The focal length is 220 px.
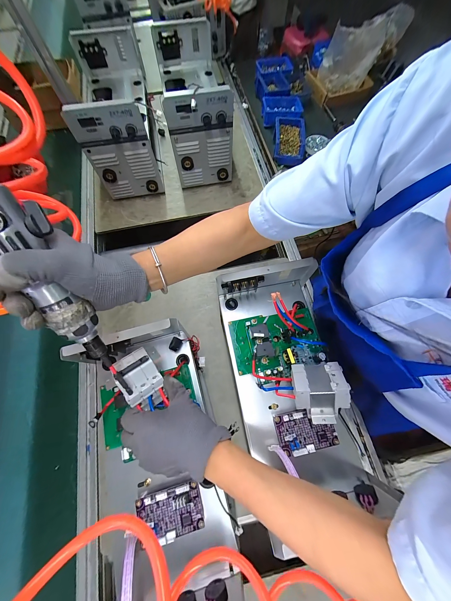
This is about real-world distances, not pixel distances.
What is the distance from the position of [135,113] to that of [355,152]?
0.59 m

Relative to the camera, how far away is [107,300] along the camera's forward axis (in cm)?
23.0

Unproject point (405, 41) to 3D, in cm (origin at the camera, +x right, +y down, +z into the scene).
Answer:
(77.9, -112.4, 95.1)

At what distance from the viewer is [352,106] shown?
35.27 inches

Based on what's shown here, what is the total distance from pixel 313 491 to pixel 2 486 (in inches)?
27.24

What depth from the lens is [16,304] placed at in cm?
18.8

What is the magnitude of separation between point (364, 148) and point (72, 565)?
86.0 centimetres

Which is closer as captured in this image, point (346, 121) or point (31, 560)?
point (31, 560)

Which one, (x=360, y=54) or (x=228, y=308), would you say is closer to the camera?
(x=228, y=308)

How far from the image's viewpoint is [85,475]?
50.1cm

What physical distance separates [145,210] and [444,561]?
0.90 m

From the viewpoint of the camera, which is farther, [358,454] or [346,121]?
[346,121]

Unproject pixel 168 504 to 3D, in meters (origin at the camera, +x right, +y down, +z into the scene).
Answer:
(-0.086, 0.307, 0.329)

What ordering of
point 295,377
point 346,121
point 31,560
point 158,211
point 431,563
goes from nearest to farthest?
point 431,563 → point 295,377 → point 31,560 → point 158,211 → point 346,121

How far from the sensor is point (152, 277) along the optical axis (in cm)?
26.1

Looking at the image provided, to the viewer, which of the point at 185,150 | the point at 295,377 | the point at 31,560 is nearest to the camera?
the point at 295,377

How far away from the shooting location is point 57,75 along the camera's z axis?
743 millimetres

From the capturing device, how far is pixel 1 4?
1.904ft

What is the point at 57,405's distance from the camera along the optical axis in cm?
58.1

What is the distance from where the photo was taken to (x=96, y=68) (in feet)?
2.42

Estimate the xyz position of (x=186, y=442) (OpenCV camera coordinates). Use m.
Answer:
(-0.045, 0.161, 0.249)

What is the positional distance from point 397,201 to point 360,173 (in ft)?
0.14

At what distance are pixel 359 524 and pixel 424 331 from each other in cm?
19.8
